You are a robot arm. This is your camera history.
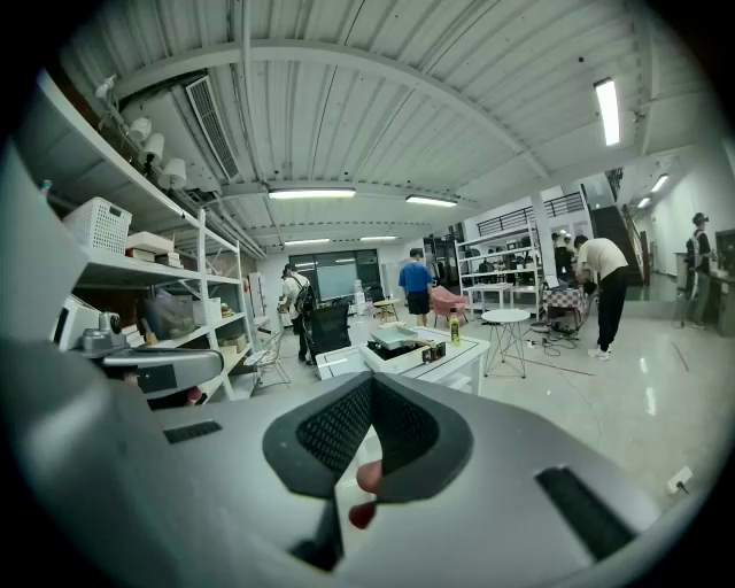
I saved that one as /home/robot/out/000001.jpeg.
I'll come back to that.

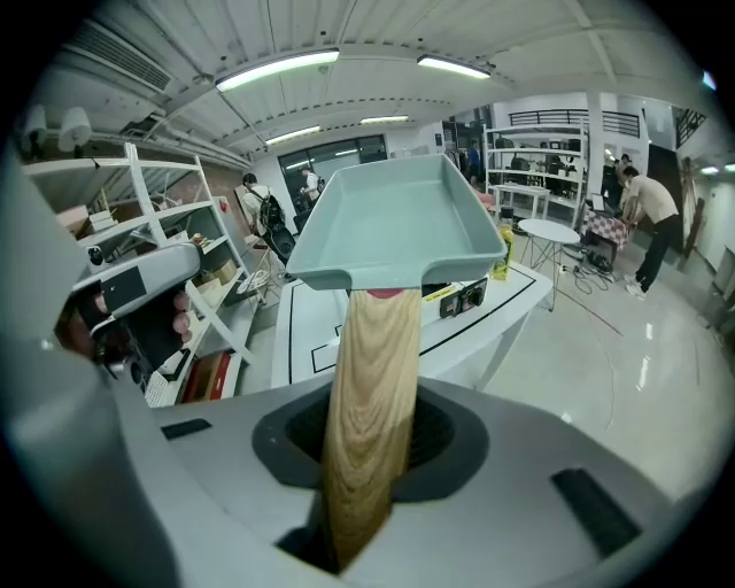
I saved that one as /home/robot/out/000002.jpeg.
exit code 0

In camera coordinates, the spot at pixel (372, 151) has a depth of 4.72 metres.
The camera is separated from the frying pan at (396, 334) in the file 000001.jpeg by 0.89 metres.
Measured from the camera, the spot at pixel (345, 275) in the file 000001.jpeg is 5.38 metres away.
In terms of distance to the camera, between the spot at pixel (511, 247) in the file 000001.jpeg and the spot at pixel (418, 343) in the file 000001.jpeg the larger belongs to the spot at pixel (511, 247) in the file 000001.jpeg.
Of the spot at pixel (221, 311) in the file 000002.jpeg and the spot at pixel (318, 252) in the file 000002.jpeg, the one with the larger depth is the spot at pixel (221, 311) in the file 000002.jpeg.
